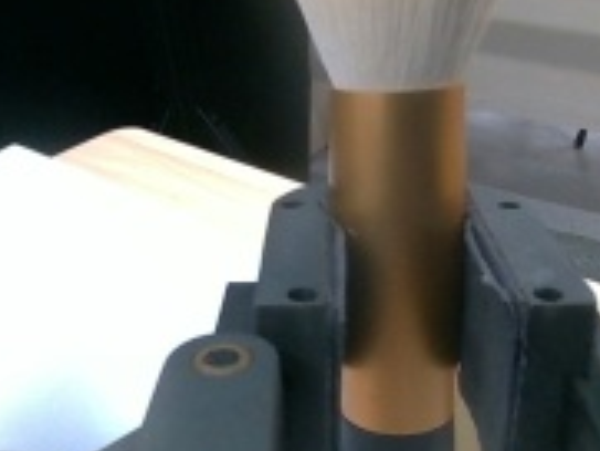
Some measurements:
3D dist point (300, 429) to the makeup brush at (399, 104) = 4 cm.
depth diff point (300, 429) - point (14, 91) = -133 cm.
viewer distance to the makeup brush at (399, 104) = 8 cm.
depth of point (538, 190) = 169 cm.
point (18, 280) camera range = 42 cm.
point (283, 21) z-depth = 129 cm.
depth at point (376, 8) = 8 cm.
